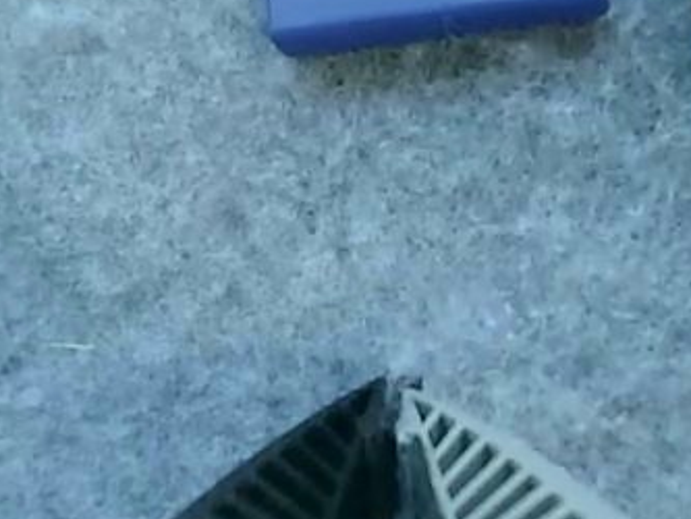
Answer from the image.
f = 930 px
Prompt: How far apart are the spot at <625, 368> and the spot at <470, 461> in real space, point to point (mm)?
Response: 31 millimeters

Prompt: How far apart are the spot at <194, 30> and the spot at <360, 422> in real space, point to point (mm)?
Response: 67 millimeters

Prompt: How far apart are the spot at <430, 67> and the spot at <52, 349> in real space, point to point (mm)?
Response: 72 millimeters

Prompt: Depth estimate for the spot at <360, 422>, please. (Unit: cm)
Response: 12.0 centimeters

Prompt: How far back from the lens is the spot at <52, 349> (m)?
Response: 0.151 meters

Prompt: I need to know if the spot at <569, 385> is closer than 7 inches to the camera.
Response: Yes

